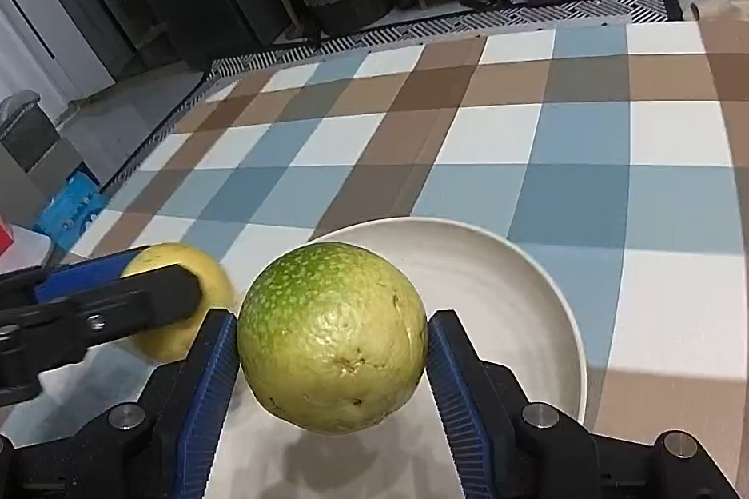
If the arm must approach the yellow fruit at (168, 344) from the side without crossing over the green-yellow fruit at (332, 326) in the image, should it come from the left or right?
left
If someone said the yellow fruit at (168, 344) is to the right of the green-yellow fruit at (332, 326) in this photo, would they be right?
no
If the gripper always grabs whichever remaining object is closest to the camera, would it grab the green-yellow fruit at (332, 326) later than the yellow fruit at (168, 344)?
no
